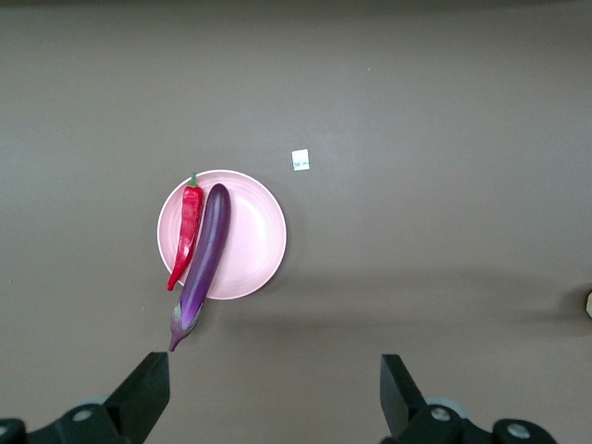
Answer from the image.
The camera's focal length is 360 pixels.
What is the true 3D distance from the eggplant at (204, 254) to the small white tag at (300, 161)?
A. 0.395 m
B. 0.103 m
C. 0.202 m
C

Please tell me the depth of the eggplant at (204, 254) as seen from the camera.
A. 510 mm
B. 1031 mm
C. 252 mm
A

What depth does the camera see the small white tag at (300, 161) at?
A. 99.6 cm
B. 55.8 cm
B

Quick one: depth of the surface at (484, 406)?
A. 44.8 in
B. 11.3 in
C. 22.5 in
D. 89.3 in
C

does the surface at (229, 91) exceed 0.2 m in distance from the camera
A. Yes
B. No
A

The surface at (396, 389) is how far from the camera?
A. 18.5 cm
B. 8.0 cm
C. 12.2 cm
C

